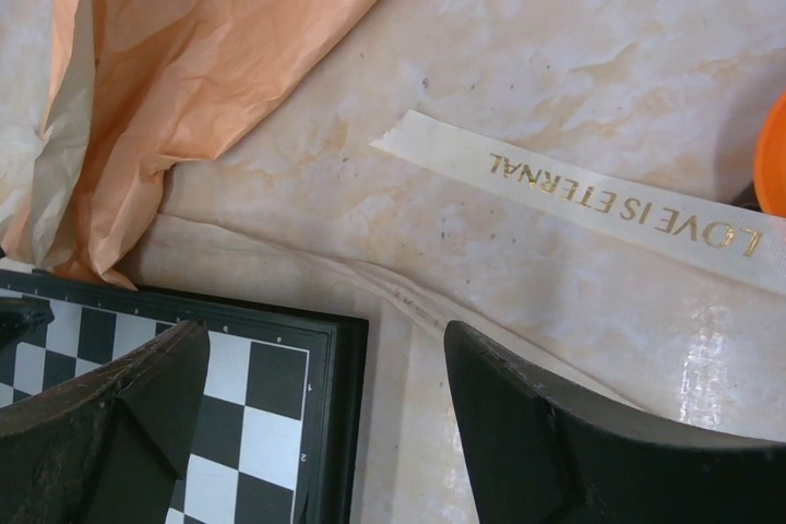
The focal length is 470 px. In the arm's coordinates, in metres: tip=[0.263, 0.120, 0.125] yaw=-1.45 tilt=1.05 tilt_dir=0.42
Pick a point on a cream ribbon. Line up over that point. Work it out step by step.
Cream ribbon: pixel (731, 240)
Spot straight below the gripper: (425, 325)
Error right in the image ≈ 0.125 m
Error up in the image ≈ 0.032 m
Image right, in the arm's axes = (cos(yaw), sin(yaw)) = (cos(-1.45), sin(-1.45)) = (0.121, -0.993)
Image up, in the arm's axes = (-sin(yaw), cos(yaw)) = (0.993, 0.121)
Move = error right · image right + error up · image up = 0.125 · (0.121, -0.993) + 0.032 · (0.993, 0.121) = (0.047, -0.120) m
Goal = tip + move = (0.263, 0.120) + (0.047, -0.120) = (0.310, 0.000) m
Length of the move = √(0.047² + (-0.120)²) = 0.129 m
Lined up before the move (within 0.02 m)? 0.129 ≥ 0.02, so no
